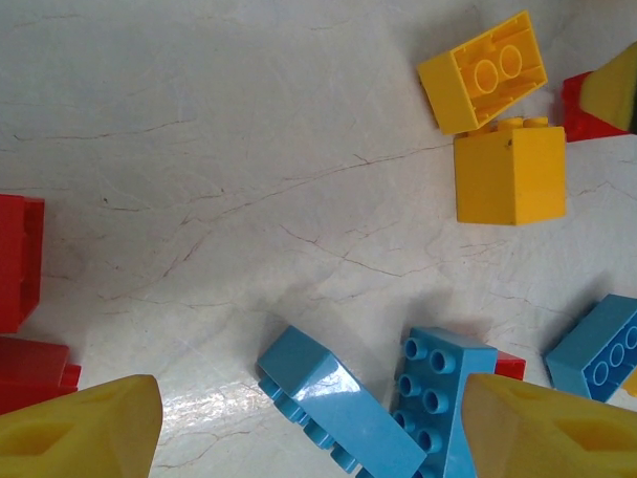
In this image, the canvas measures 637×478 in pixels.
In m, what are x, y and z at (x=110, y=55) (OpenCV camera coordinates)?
(-0.064, -0.056, 0.123)

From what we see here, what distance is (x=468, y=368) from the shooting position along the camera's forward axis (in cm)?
16.0

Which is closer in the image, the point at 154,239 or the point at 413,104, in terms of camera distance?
the point at 154,239

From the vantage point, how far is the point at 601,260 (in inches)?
9.83

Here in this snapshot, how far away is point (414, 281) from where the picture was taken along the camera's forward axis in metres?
0.185

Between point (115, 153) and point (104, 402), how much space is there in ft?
0.263

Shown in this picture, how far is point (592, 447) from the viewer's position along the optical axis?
0.071 m

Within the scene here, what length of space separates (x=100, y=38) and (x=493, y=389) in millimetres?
141

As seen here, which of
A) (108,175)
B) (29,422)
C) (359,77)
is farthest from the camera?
(359,77)

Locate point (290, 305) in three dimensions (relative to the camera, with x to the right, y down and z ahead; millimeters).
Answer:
(-11, 25, 157)

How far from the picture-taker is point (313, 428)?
13.6cm

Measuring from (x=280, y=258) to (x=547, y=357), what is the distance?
0.166 m

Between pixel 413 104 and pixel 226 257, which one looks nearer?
pixel 226 257

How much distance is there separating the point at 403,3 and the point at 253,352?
15.3 cm

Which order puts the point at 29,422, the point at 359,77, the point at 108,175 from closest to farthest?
the point at 29,422 < the point at 108,175 < the point at 359,77

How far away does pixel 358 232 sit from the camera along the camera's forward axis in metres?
0.169

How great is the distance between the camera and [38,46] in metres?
0.115

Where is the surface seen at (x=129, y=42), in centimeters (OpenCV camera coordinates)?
(-5.9, -6.1, 12.5)

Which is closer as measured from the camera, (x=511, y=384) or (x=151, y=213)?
(x=511, y=384)

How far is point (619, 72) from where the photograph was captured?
16.9cm

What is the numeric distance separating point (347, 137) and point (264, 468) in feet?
0.436

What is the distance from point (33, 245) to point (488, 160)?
6.49 inches

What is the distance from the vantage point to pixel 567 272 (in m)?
0.235
